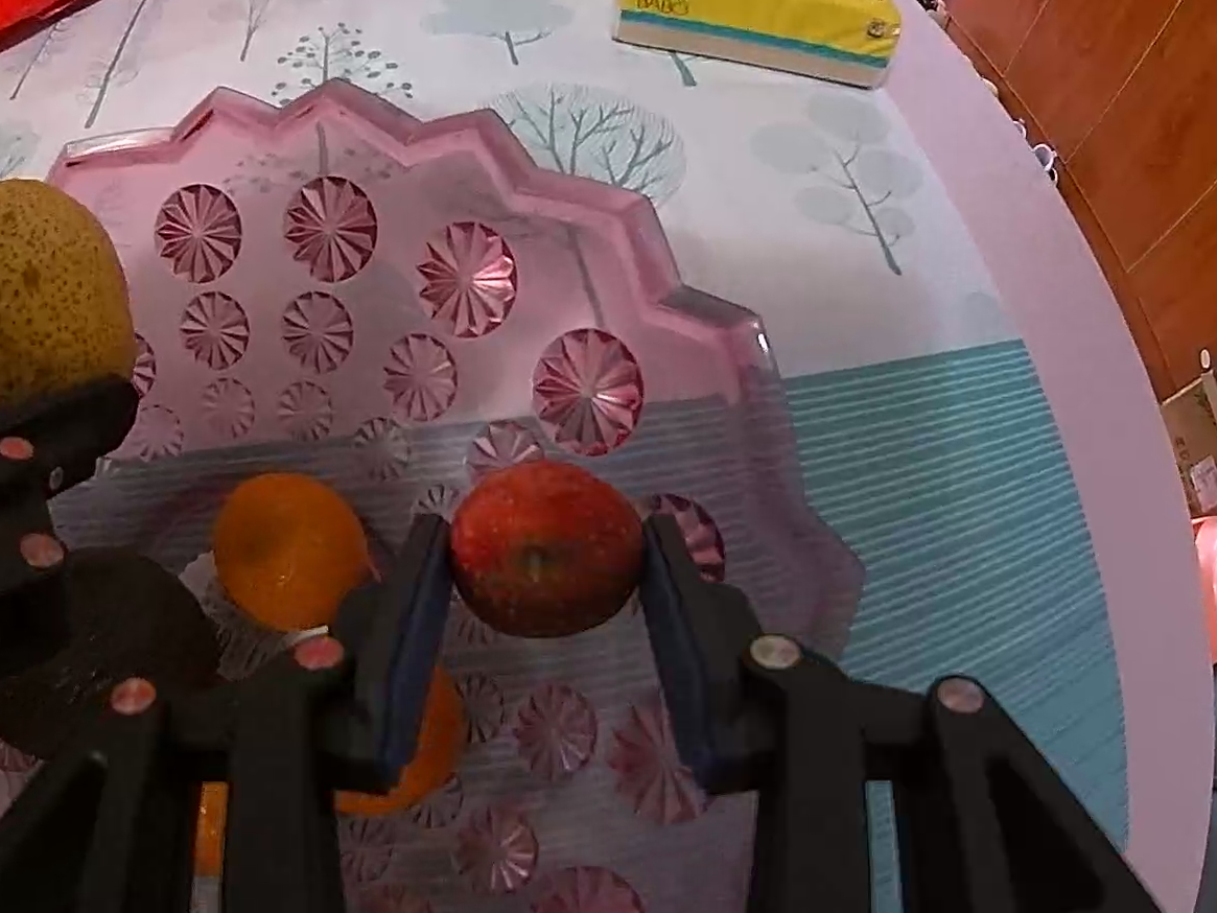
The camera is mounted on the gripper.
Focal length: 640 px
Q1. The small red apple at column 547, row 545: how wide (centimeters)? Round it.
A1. 3 centimeters.

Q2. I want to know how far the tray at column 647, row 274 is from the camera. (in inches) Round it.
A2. 5 inches.

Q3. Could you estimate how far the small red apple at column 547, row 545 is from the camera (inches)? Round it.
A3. 4 inches.

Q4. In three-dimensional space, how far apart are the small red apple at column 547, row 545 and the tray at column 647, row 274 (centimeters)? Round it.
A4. 6 centimeters.

